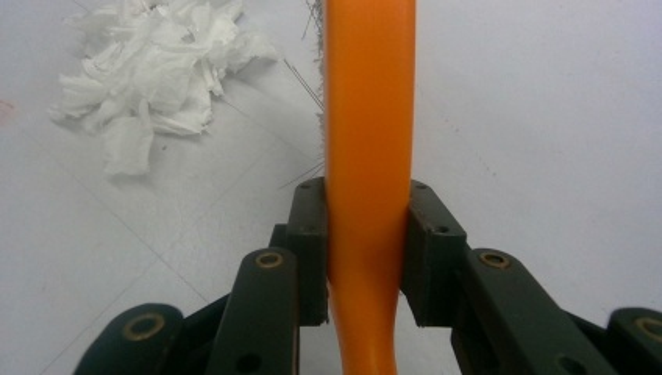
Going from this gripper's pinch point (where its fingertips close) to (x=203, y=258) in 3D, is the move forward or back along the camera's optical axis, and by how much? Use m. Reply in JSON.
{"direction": "forward", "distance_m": 0.057}

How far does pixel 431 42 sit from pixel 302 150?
0.13 m

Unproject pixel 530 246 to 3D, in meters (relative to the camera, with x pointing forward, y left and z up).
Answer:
(0.174, -0.103, -0.030)

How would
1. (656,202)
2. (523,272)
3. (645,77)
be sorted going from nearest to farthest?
(523,272), (656,202), (645,77)

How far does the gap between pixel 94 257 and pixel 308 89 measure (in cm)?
15.3

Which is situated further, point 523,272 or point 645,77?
point 645,77

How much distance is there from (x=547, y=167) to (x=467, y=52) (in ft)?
0.33

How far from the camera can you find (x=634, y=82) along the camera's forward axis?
0.23m

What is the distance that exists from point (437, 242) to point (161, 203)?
15.8 cm

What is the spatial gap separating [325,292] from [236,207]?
0.378 ft

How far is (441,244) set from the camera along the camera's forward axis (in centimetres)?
7.5

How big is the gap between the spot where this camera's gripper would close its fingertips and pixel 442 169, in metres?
0.10

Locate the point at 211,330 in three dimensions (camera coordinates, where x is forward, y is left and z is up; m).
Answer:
(0.066, 0.023, -0.028)

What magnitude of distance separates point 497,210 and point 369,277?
4.81 inches

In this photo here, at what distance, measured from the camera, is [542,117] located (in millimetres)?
212

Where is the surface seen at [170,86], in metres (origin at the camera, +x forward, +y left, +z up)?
(0.214, 0.101, 0.064)

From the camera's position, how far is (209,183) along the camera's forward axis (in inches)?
7.45

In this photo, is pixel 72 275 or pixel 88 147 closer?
pixel 72 275

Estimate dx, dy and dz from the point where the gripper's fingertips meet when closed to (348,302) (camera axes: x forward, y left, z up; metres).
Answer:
(-0.019, 0.004, -0.025)

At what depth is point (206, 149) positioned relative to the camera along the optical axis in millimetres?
200

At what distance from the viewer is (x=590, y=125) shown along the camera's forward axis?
209 mm

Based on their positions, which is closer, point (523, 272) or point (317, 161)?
point (523, 272)

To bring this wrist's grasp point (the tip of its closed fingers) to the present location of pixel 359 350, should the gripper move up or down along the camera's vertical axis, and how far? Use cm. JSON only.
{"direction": "down", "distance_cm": 4.0}

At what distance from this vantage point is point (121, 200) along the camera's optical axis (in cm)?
18.4

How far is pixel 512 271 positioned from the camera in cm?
6.8

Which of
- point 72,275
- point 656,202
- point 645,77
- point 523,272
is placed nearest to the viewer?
point 523,272

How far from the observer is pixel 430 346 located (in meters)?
0.15
